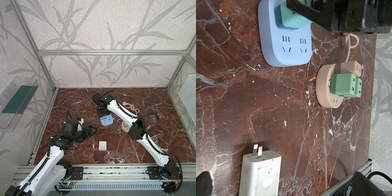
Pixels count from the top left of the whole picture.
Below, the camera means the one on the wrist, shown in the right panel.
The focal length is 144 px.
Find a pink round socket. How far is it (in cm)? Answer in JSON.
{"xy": [324, 98], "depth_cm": 32.5}
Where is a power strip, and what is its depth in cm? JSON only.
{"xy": [286, 44], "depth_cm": 21.7}
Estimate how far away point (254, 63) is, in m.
0.22
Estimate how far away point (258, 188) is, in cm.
19.2
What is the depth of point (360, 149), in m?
0.59
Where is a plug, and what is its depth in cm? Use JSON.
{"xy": [290, 18], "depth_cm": 19.1}
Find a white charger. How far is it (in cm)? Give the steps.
Location: (260, 182)
Opposite edges: (240, 175), (279, 179)
Size in pixels = sqrt((279 - 240)^2 + (179 - 175)^2) = 39 px
Actual size ≈ 5.7 cm
Depth = focal length * actual size / size in pixels = 144 * 5.7 / 39 = 21.0 cm
